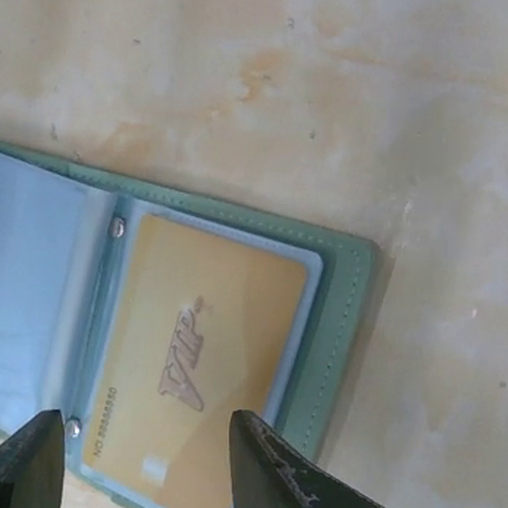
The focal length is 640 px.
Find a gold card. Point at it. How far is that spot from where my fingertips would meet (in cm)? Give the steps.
Where the fingertips would meet: pixel (146, 422), depth ≈ 14.9 cm
Gold card: pixel (212, 289), depth ≈ 18.5 cm
Ahead = object depth - fingertip depth = 18.5 - 14.9 = 3.6 cm
Right of the fingertips ≈ 1.8 cm
Down from the fingertips ≈ -3.3 cm
Distance = √(ahead² + right² + down²) = √(3.6² + 1.8² + (-3.3)²) = 5.2 cm
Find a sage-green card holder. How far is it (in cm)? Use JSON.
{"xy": [47, 267], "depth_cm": 21.0}
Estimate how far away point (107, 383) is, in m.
0.206
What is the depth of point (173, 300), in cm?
19.1
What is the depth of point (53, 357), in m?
0.213
